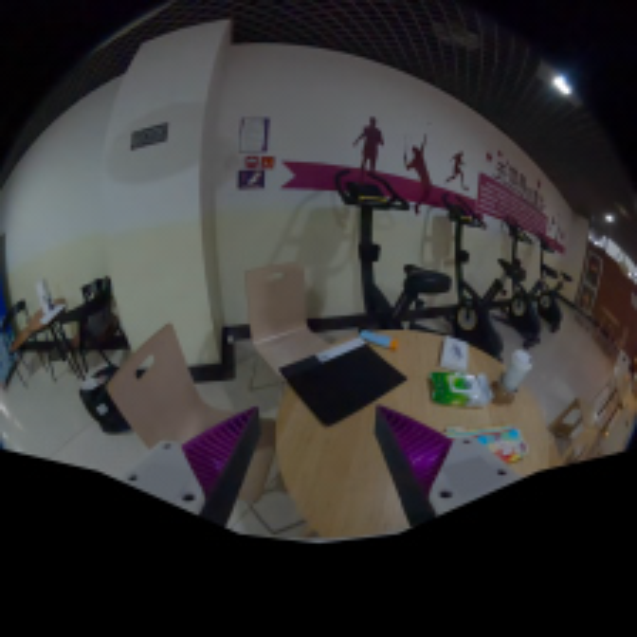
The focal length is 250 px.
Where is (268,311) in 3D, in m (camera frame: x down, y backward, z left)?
(-0.036, -1.454, 0.296)

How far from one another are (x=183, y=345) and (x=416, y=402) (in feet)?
5.011

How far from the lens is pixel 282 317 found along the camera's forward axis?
1531 mm

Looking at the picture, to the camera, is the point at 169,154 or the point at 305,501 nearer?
the point at 305,501

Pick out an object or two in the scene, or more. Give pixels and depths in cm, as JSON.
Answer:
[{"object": "towel", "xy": [342, 379], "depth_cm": 72.2}, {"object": "light wooden desk", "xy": [342, 470], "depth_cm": 47.2}, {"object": "pale back wall", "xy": [172, 200], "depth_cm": 106.6}]

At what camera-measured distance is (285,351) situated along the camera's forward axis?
1.407m

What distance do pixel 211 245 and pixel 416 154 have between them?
192.3 centimetres

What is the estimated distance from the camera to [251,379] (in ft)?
5.750

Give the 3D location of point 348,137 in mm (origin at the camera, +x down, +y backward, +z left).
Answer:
(-1418, -1579, -233)

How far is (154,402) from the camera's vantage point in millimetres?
705

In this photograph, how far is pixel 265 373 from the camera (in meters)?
1.819

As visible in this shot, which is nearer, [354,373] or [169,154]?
[354,373]

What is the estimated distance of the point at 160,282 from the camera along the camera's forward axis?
1287 millimetres

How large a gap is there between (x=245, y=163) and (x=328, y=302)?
144.3 cm

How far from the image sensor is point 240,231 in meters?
1.769

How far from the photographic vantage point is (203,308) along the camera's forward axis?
1.469 m

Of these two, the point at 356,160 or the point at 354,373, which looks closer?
the point at 354,373

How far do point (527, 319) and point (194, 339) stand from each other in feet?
11.951
